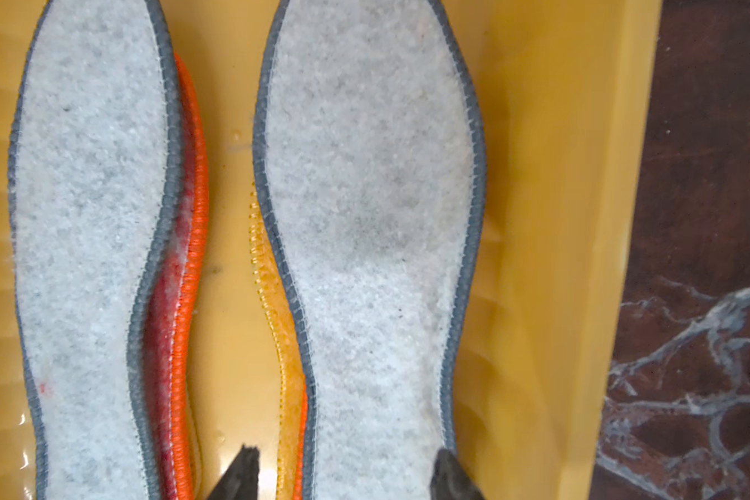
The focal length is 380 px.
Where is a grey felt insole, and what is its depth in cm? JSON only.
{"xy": [370, 171], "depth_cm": 13.6}
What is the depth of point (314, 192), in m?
0.138
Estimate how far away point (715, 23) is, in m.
0.147
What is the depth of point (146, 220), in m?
0.141
